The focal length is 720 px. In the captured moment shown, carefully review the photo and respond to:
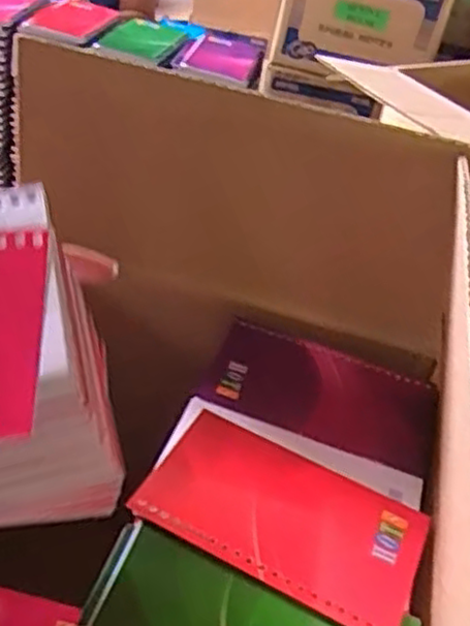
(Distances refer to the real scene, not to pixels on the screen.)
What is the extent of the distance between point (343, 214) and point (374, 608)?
0.225 m

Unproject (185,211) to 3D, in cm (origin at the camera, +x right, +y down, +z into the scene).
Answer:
(-3.3, -6.7, 46.9)

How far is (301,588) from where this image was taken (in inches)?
12.83

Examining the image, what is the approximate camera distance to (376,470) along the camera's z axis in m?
0.389

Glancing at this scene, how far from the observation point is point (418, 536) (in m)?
0.362

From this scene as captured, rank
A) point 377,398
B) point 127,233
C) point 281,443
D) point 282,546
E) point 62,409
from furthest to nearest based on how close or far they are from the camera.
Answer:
point 127,233, point 377,398, point 281,443, point 282,546, point 62,409

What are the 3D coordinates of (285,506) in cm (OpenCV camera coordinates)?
(2.5, 9.5, 36.0)

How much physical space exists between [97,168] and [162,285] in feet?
0.311

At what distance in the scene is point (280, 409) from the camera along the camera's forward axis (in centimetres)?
41.0

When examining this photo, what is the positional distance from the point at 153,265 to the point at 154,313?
0.117 feet

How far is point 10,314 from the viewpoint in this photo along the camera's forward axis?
240mm

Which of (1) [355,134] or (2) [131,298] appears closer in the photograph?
(1) [355,134]

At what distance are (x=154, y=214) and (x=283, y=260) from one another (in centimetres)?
9.1

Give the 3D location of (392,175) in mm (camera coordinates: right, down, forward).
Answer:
(91, -80, 417)

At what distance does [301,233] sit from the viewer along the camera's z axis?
1.510 feet

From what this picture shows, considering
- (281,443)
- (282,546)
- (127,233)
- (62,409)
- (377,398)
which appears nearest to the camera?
(62,409)

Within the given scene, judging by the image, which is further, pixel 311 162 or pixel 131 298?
pixel 131 298

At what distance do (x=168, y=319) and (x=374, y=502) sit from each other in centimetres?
20.1

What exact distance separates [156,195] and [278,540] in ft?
0.756

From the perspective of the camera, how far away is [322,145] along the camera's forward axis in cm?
42.0

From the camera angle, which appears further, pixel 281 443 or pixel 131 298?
pixel 131 298

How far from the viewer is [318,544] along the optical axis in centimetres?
34.5

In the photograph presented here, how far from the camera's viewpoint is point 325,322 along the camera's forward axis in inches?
19.13
